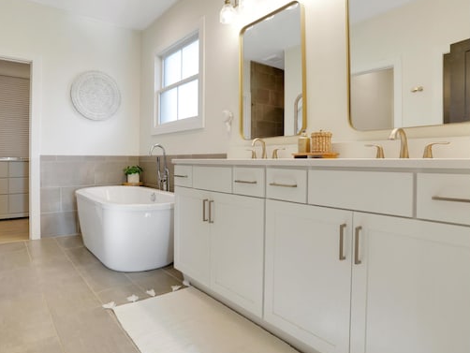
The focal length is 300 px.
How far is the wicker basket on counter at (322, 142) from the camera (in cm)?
171.5
